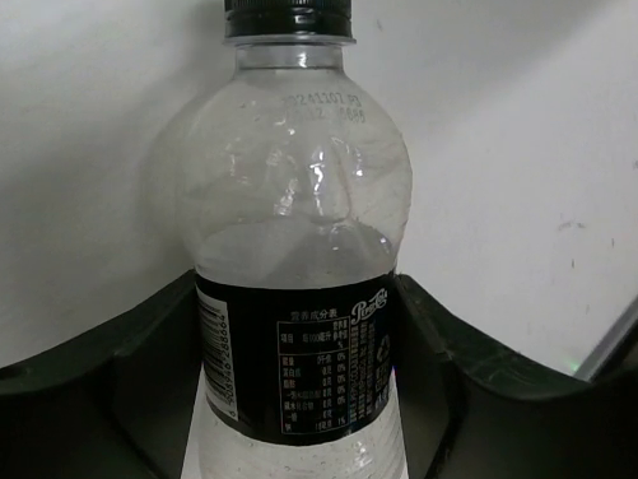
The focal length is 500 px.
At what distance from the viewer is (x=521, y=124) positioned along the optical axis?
252 mm

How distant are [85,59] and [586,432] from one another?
138mm

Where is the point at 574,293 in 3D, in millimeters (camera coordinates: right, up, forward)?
(178, -38, 347)

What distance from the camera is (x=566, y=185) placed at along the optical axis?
0.969 ft

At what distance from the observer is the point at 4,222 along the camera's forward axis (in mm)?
132

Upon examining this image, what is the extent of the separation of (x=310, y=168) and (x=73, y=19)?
0.079 metres

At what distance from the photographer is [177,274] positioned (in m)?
0.167

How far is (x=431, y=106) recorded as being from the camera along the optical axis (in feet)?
0.695

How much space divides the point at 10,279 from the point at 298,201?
90 millimetres

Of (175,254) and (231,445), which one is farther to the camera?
(175,254)

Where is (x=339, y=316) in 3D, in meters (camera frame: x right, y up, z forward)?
(0.005, -0.017, 0.111)

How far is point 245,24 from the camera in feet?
0.337

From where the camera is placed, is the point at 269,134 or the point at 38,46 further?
the point at 38,46

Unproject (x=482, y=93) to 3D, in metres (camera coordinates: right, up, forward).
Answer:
(0.075, 0.067, 0.228)

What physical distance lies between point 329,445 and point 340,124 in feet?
0.249

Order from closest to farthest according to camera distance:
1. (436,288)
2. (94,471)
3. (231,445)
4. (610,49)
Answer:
(94,471), (231,445), (436,288), (610,49)

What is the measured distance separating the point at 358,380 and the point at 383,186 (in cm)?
4.6

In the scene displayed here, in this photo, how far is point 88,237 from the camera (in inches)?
5.74

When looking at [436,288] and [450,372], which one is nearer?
[450,372]

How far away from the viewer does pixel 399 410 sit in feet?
0.441

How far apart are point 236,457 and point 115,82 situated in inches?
4.13

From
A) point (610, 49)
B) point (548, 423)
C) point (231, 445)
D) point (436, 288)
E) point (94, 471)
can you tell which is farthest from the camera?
point (610, 49)

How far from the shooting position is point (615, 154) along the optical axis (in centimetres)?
32.1
